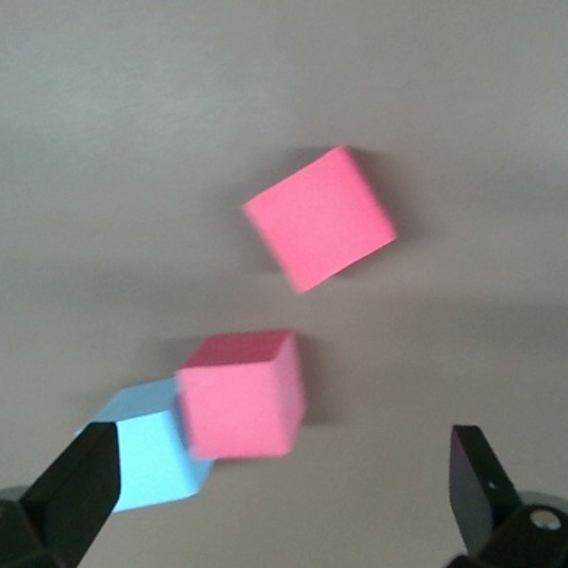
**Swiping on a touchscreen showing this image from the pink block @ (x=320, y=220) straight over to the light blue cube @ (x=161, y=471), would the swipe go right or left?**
Left.

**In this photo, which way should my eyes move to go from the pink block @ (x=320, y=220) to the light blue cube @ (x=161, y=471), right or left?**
Left.

